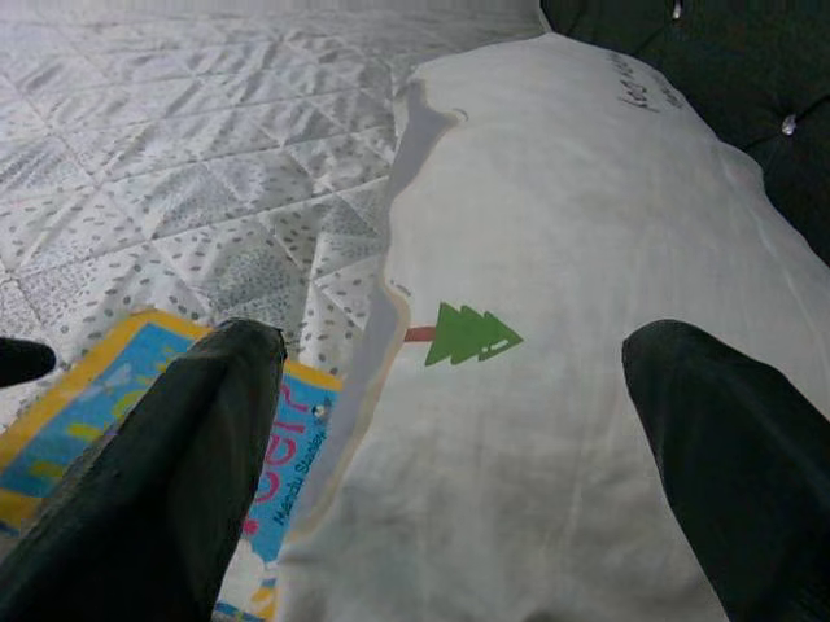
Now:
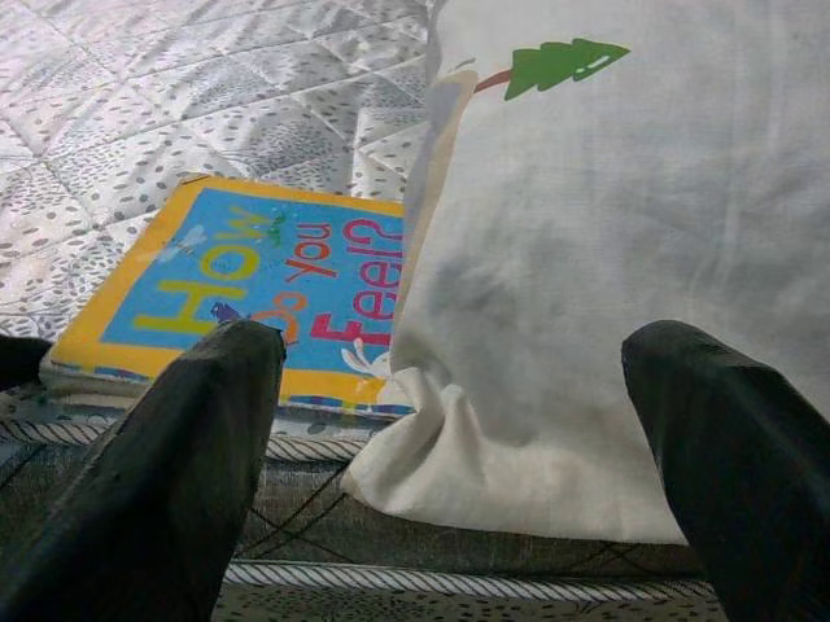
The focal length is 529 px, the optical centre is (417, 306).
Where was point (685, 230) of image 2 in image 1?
[543, 500]
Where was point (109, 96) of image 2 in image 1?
[84, 203]
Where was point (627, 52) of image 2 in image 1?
[520, 341]
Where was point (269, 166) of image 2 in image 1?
[229, 301]
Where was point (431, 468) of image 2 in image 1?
out of view
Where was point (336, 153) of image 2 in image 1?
[293, 287]
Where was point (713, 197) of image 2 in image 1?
[565, 478]
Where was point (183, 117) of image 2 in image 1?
[154, 236]
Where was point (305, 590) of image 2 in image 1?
out of view
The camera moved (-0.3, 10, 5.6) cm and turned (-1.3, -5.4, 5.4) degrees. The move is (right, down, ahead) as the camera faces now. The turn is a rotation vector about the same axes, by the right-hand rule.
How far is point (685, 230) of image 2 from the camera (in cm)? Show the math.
Match in image 1: (543, 500)
Lens distortion: small
Without the rotation = (543, 500) rotated by (1.3, 5.4, -5.4) degrees = (614, 477)
Shift in y = 477 - 230 = 247 px
Pixels from centre = 477 - 306 = 171 px
Depth = (focal length * move down - pixels from centre * move ahead) / shift = (529 * 10 - 171 * 5.6) / 247 = (5290 - 957.6) / 247 = 4332.4 / 247 = 17.5 cm
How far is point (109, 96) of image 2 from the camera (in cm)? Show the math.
Match in image 1: (84, 203)
Lens distortion: small
Without the rotation = (84, 203) rotated by (1.3, 5.4, -5.4) degrees = (141, 224)
Shift in y = 224 - 96 = 128 px
Pixels from centre = 224 - 306 = -82 px
Depth = (focal length * move down - pixels from centre * move ahead) / shift = (529 * 10 - (-82) * 5.6) / 128 = (5290 - (-459.2)) / 128 = 5749.2 / 128 = 44.9 cm
